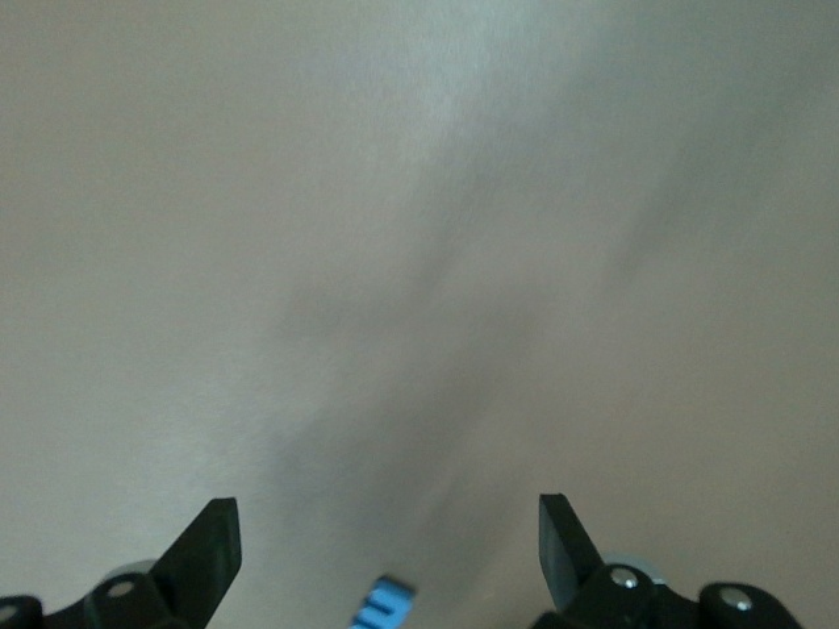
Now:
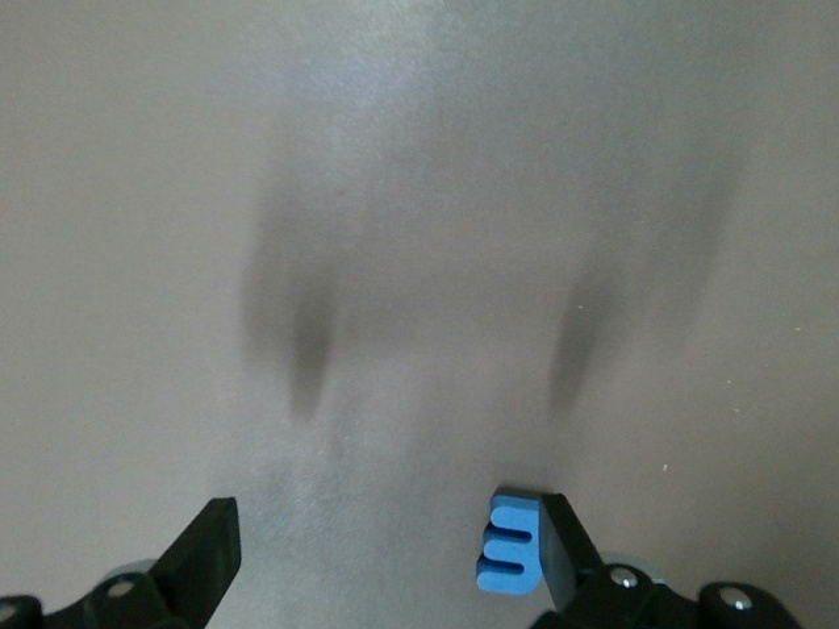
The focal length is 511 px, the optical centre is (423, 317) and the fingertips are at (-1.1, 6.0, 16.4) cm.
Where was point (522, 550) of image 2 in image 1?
[384, 619]
